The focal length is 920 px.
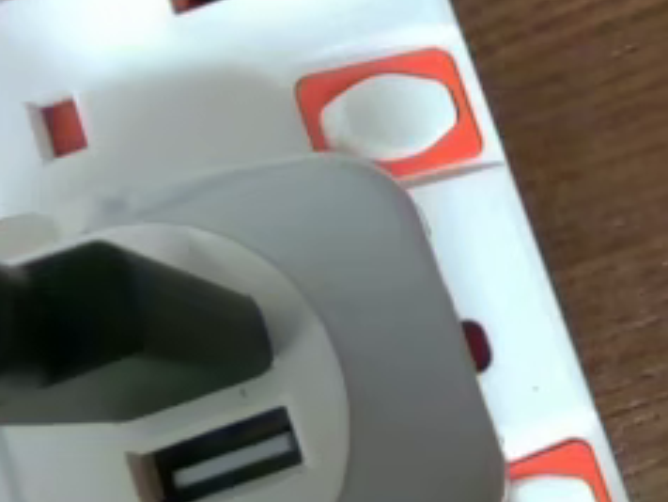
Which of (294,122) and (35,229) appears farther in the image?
(294,122)

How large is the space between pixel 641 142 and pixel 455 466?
0.074 m

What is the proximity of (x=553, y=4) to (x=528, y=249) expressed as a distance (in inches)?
1.80

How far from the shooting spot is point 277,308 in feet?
0.265

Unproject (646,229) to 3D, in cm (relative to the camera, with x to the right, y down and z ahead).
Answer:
(4.8, -0.3, 13.4)

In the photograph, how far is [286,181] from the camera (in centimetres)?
8.9

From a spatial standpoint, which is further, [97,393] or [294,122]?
[294,122]

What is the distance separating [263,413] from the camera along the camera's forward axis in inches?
3.16

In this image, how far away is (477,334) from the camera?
0.369ft

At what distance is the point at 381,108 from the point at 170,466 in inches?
2.15

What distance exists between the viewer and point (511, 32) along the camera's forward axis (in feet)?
0.463

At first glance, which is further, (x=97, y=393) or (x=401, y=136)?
(x=401, y=136)

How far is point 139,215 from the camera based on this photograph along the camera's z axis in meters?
0.088

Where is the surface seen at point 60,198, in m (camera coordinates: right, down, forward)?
(-0.034, -0.006, 0.123)

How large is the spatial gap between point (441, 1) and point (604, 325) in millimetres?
53

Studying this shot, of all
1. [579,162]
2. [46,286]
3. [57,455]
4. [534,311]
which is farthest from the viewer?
[579,162]

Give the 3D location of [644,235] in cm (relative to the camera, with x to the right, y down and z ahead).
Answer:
(4.7, -0.2, 13.4)

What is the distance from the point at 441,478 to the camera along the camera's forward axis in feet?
0.268

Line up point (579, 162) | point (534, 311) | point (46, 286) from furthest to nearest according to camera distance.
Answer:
point (579, 162) > point (534, 311) > point (46, 286)

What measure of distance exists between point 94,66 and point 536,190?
6.4 cm

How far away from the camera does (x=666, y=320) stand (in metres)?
0.132

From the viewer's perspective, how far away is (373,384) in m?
0.080
